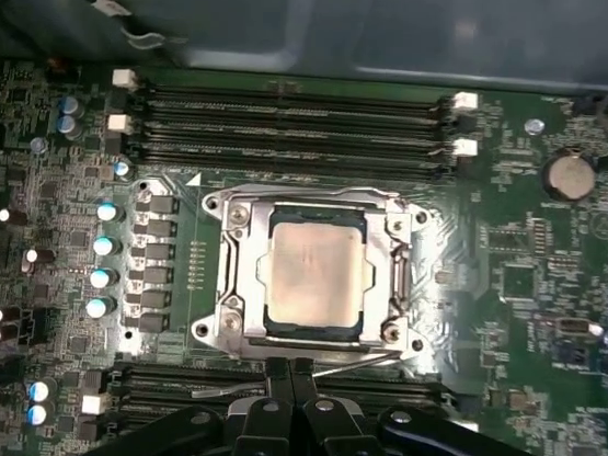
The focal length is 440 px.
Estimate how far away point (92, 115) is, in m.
0.200
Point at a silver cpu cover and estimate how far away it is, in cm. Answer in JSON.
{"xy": [320, 275], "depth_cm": 18.4}
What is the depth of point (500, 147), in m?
0.200
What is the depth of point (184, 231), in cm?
19.4
